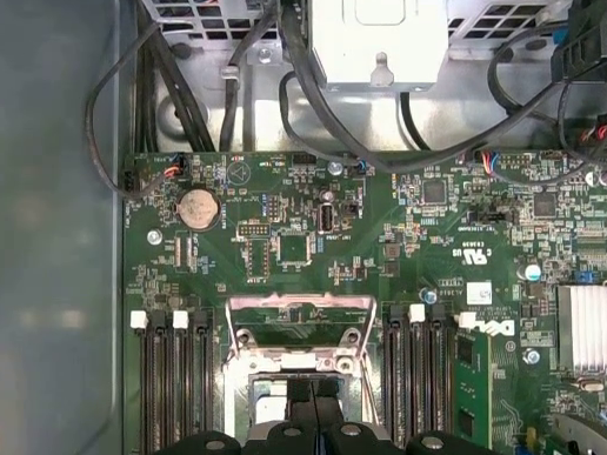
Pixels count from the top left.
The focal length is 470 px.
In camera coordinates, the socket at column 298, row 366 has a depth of 23 cm.
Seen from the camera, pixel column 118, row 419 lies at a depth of 23 cm.
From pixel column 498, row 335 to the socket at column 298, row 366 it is 11 cm.
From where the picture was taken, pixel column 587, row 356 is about 24 cm away.
